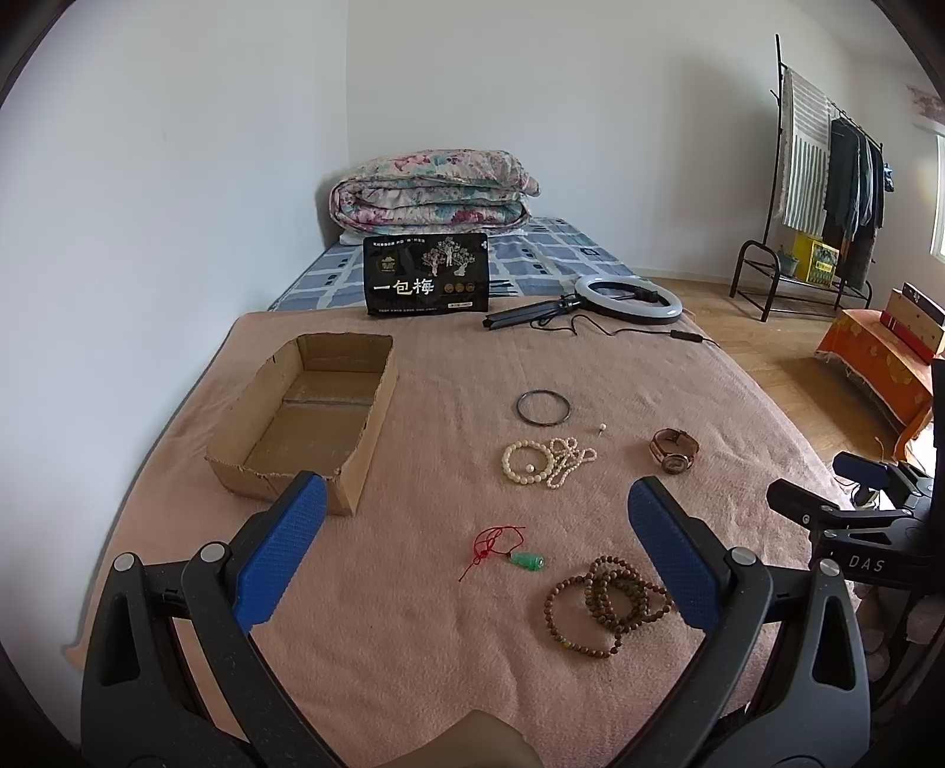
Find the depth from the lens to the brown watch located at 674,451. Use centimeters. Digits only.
39.2
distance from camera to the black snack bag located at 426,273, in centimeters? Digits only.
65.8
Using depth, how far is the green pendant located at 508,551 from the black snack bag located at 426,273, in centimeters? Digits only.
51.2
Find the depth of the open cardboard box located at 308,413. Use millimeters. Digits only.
441
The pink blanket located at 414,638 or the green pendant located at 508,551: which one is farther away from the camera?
green pendant
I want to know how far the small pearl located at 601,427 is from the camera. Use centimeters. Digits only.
42.5
